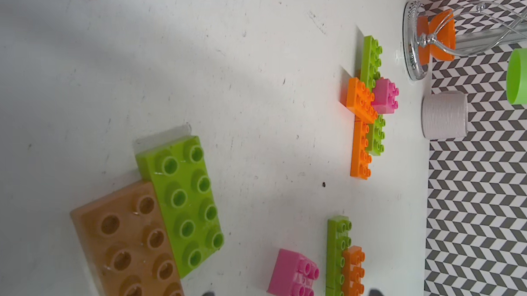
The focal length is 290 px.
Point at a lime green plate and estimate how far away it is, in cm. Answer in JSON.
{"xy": [188, 203], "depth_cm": 15.8}
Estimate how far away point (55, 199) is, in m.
0.12
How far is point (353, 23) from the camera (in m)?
0.38
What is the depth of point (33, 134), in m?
0.11
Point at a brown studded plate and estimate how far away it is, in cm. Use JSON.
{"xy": [129, 258], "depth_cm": 13.0}
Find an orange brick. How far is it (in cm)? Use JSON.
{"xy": [353, 281], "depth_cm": 30.4}
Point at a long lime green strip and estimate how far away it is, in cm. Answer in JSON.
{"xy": [334, 249], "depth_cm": 29.8}
